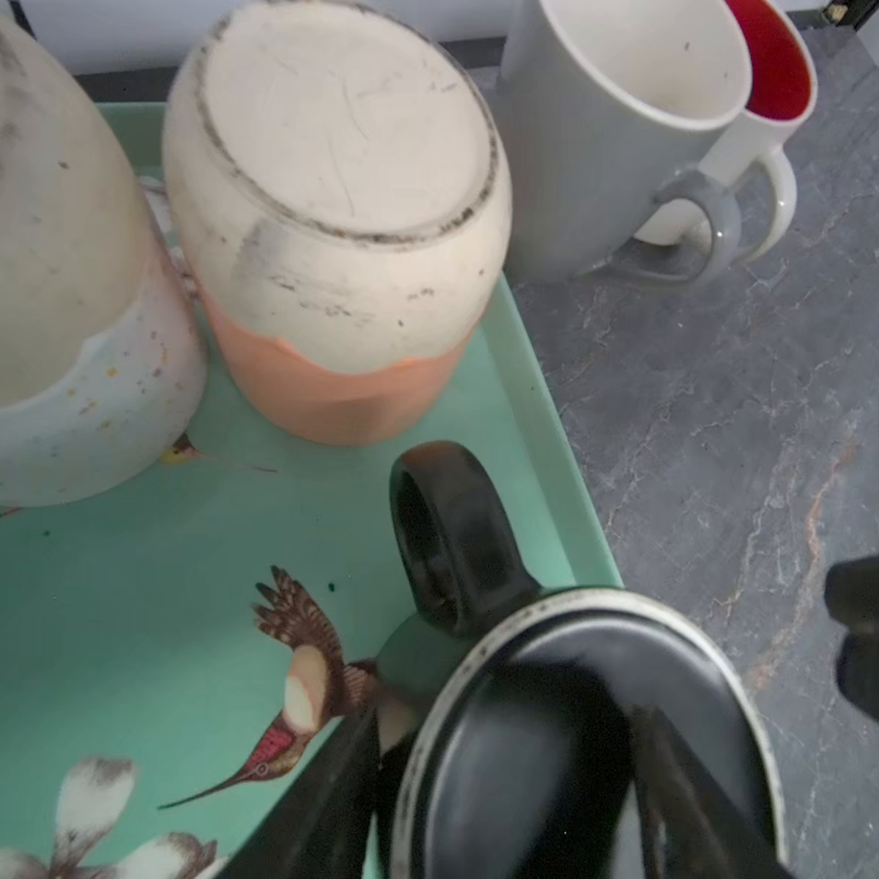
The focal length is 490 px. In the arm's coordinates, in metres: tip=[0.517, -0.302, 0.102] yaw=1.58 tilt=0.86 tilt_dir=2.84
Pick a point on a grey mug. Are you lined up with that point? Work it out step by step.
Grey mug: at (614, 129)
Where the gripper would land if lowered straight down: (506, 723)
Offset right in the image ~ 0.034 m
Offset up in the image ~ 0.150 m
Image right, in the arm's axes = (cos(yaw), sin(yaw)) = (cos(1.58), sin(1.58)) = (-0.009, 1.000)
Image up, in the arm's axes = (-sin(yaw), cos(yaw)) = (-1.000, -0.009)
Move = offset right * image right + offset up * image up = 0.034 * (-0.009, 1.000) + 0.150 * (-1.000, -0.009) = (-0.150, 0.033) m
New position = tip + move = (0.517, -0.302) + (-0.150, 0.033) = (0.367, -0.269) m
Distance to move = sqrt((-0.150)**2 + 0.033**2) = 0.154 m
Lined up (within 0.02 m)? 0.154 >= 0.02, so no
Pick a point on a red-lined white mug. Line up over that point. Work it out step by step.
Red-lined white mug: at (775, 68)
Where the gripper would land if lowered straight down: (506, 723)
Offset right in the image ~ 0.142 m
Offset up in the image ~ 0.251 m
Image right, in the arm's axes = (cos(yaw), sin(yaw)) = (cos(1.58), sin(1.58)) = (-0.009, 1.000)
Image up, in the arm's axes = (-sin(yaw), cos(yaw)) = (-1.000, -0.009)
Move = offset right * image right + offset up * image up = 0.142 * (-0.009, 1.000) + 0.251 * (-1.000, -0.009) = (-0.252, 0.140) m
New position = tip + move = (0.517, -0.302) + (-0.252, 0.140) = (0.265, -0.162) m
Distance to move = sqrt((-0.252)**2 + 0.140**2) = 0.288 m
Lined up before the move (within 0.02 m)? 0.288 >= 0.02, so no
